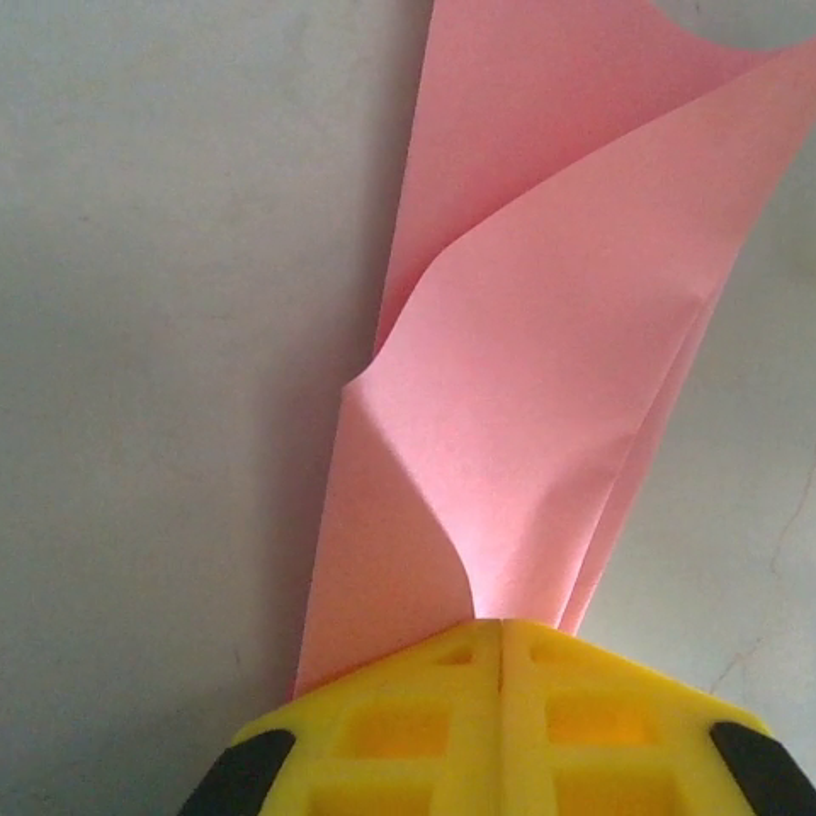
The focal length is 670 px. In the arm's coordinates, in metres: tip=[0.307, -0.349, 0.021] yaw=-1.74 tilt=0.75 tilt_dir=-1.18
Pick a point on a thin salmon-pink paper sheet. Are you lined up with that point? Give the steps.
Thin salmon-pink paper sheet: at (524, 374)
Spot straight below the gripper: (487, 648)
Error right in the image ~ 0.006 m
Error up in the image ~ 0.038 m
Image right, in the arm's axes = (cos(yaw), sin(yaw)) = (cos(-1.74), sin(-1.74)) = (-0.168, -0.986)
Image up, in the arm's axes = (-sin(yaw), cos(yaw)) = (0.986, -0.168)
Move = error right * image right + error up * image up = 0.006 * (-0.168, -0.986) + 0.038 * (0.986, -0.168) = (0.036, -0.012) m
Target = tip + move = (0.307, -0.349) + (0.036, -0.012) = (0.343, -0.361) m
Length of the move = sqrt(0.036**2 + (-0.012)**2) = 0.038 m
Lined up (within 0.02 m)? 0.038 >= 0.02, so no
